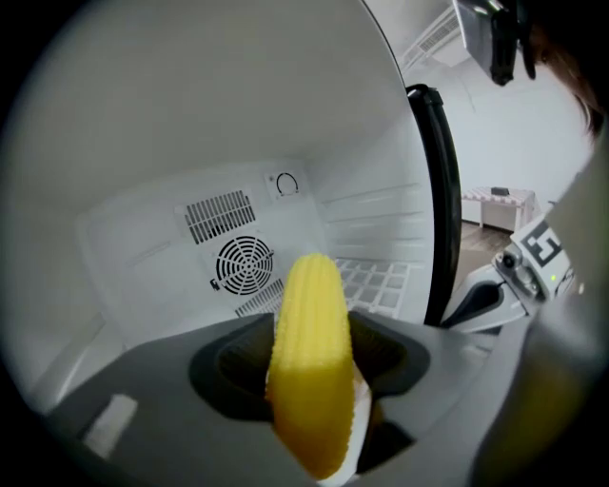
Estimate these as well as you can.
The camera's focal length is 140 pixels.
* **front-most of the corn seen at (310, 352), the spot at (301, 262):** The corn seen at (310, 352)
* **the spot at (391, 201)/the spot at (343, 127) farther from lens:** The spot at (391, 201)
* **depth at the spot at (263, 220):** 221 mm
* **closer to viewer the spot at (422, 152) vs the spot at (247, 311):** The spot at (422, 152)
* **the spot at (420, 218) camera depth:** 178 mm
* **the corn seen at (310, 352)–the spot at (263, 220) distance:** 194 mm
